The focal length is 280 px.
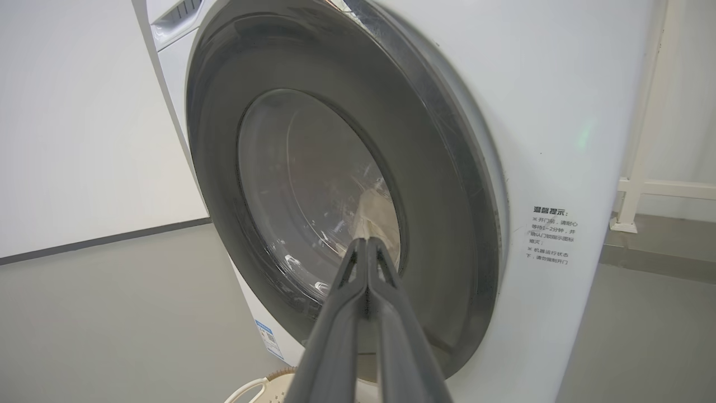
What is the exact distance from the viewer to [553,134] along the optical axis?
16.2cm

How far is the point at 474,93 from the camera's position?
17.8cm

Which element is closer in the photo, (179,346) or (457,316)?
(457,316)

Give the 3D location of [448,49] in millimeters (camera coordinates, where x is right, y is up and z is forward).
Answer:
(60, 97, 176)

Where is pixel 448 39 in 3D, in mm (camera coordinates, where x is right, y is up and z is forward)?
(59, 103, 174)

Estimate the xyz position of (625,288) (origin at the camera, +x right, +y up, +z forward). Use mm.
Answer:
(759, -252, 743)

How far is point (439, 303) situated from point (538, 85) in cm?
16.4

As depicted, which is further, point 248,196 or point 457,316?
point 248,196

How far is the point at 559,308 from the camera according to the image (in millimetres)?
200

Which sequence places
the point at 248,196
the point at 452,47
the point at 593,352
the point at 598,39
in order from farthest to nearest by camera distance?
the point at 593,352 → the point at 248,196 → the point at 452,47 → the point at 598,39

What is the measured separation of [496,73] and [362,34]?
0.086 m

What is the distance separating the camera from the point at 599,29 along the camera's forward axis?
0.132 meters

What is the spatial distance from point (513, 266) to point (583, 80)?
13.2cm

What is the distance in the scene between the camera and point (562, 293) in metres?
0.194

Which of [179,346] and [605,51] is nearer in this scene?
[605,51]

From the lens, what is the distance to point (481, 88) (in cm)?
17.4

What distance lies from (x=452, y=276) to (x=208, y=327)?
80.2cm

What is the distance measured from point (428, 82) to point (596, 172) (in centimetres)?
11.2

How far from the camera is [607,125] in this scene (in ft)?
0.479

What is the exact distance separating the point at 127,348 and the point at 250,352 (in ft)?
1.185

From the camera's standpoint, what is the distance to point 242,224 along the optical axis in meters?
0.432

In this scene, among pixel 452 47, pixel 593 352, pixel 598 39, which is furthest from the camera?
pixel 593 352

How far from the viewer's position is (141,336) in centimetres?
75.2
